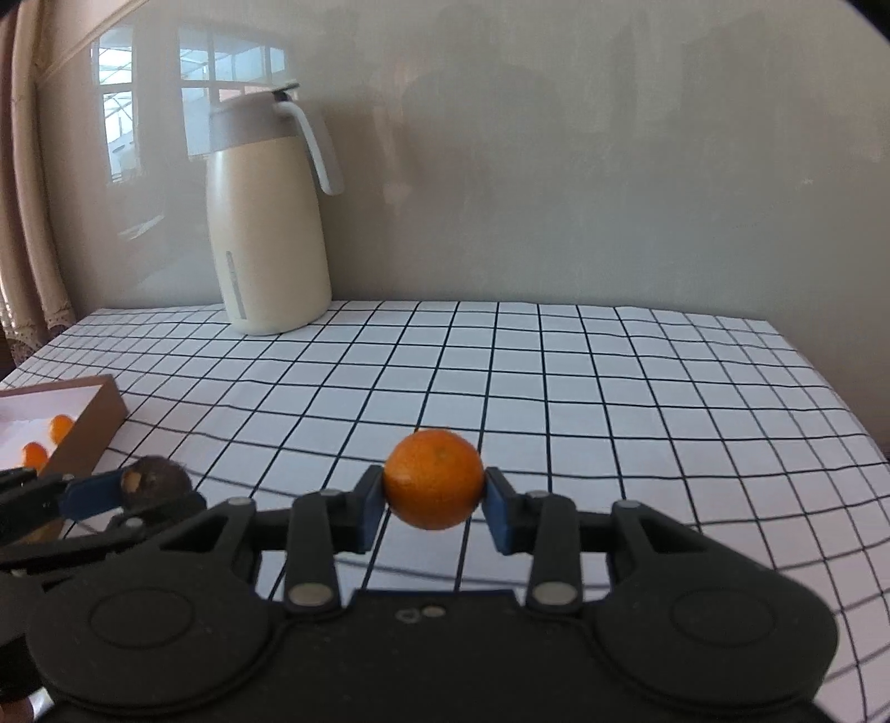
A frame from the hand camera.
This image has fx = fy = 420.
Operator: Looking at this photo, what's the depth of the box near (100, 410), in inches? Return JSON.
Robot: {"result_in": 10.9}
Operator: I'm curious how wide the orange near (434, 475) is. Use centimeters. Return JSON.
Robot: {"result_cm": 3.2}
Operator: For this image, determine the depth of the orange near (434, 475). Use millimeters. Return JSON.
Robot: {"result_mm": 124}
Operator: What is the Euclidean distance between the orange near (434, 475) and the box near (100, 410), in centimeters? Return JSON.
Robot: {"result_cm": 33.4}
